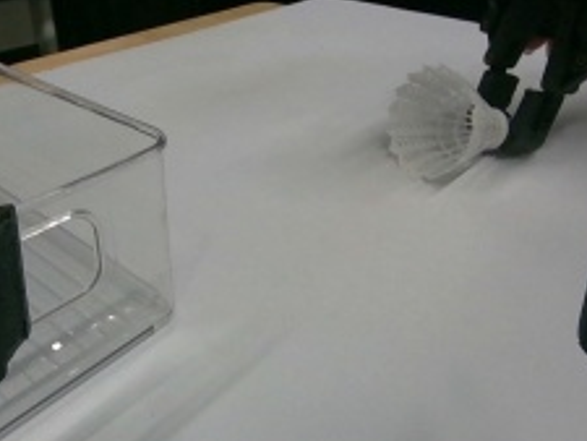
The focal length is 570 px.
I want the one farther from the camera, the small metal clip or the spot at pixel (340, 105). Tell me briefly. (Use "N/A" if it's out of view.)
N/A
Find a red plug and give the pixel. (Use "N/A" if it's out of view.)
N/A
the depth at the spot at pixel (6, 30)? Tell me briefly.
It's 158.3 centimeters away.
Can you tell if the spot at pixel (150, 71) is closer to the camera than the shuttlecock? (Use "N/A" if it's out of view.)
no
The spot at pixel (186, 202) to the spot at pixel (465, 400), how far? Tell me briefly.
16.9 centimeters or so.
